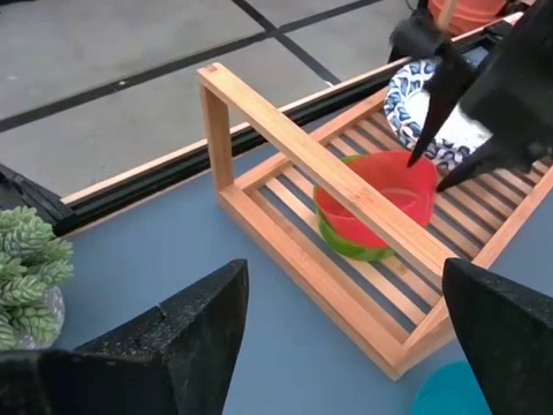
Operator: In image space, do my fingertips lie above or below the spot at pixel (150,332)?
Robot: In the image, the fingertips are above the spot at pixel (150,332).
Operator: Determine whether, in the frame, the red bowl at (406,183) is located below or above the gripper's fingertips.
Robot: In the frame, the red bowl at (406,183) is above the gripper's fingertips.
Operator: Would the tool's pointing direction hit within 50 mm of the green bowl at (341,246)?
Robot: No.
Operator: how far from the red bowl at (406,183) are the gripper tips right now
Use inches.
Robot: 11.1 in.
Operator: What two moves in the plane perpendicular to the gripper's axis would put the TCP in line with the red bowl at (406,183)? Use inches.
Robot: The sideways and vertical offset from the gripper's axis to the red bowl at (406,183) is 3.2 in to the right and 1.8 in down.
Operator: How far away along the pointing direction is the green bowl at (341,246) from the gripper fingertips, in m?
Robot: Around 0.232 m to go.
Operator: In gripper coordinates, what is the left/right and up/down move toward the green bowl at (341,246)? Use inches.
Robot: Shift 0.6 in to the right and 3.9 in down.
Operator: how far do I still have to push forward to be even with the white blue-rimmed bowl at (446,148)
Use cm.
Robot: Estimated 32.6 cm.
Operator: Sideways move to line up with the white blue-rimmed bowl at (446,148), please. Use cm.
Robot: It comes to 14.0 cm to the right.
